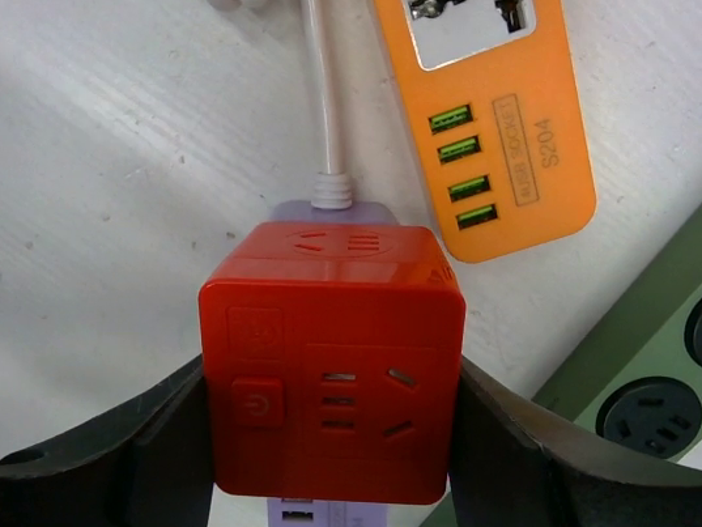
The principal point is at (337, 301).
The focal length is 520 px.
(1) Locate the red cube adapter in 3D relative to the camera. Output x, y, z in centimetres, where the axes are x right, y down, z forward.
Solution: (-0.1, 0.5, 11.2)
